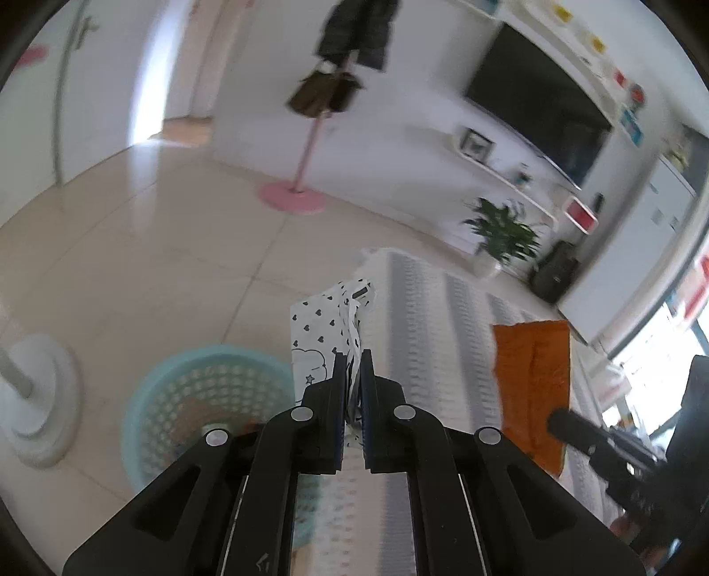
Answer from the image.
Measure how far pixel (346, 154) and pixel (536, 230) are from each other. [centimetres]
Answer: 143.7 centimetres.
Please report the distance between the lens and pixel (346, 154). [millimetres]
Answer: 1462 millimetres.
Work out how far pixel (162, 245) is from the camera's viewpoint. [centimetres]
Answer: 81.8 centimetres.
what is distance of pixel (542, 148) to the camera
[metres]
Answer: 1.215 metres.
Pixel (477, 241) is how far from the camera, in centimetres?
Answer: 176.3 centimetres.
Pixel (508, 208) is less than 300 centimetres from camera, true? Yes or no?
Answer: Yes.
